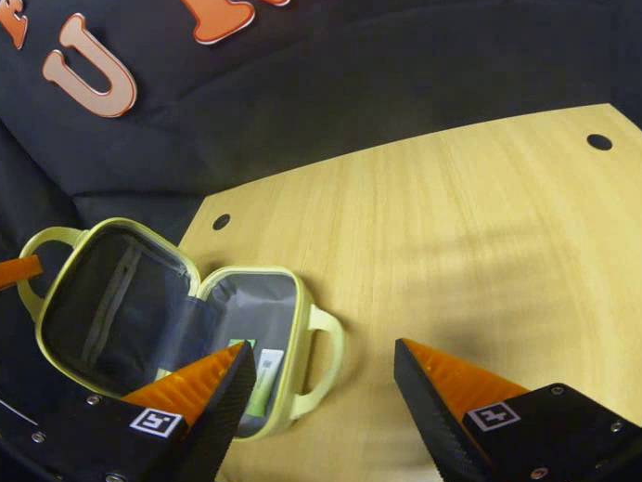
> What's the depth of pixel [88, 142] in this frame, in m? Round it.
0.52 m.
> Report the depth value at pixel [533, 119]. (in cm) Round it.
47 cm.
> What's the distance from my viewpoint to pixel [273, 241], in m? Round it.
0.60 m.
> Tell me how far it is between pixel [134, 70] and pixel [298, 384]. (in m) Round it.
0.66 m.
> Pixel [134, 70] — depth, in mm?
399 mm.
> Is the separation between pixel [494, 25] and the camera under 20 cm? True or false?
False.
